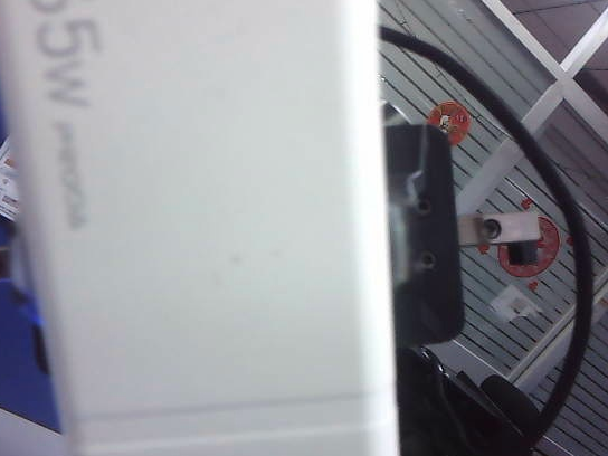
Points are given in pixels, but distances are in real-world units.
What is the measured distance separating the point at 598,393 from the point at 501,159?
3.589ft

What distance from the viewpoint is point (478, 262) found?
1.94 metres

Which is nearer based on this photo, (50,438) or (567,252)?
(50,438)

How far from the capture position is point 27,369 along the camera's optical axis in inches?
26.76

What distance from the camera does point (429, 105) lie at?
1733 mm

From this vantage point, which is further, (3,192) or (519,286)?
(519,286)

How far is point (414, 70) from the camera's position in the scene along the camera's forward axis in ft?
5.58

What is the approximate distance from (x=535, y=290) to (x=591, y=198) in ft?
1.33

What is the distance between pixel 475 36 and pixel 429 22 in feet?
0.53

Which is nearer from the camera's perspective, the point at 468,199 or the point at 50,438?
the point at 50,438

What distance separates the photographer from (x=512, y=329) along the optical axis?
6.619ft

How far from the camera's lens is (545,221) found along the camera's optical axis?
1.88 meters

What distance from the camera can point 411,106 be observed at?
1.73 metres

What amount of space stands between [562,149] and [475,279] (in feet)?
1.90

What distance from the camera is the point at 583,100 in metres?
1.72

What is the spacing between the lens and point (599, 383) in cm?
202.7

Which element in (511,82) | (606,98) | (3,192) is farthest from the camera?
(606,98)

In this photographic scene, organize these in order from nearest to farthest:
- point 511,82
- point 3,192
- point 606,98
1. point 3,192
2. point 511,82
3. point 606,98

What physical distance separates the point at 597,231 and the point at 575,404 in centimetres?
74.0

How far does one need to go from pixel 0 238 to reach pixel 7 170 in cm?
8.2

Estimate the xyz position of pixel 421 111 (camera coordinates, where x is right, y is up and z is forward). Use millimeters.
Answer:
(408, 404, 1739)

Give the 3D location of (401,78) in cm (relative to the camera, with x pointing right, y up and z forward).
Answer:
(33.1, 50.5, 170.8)

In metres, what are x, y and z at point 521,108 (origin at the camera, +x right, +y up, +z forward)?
(0.755, 0.414, 1.734)
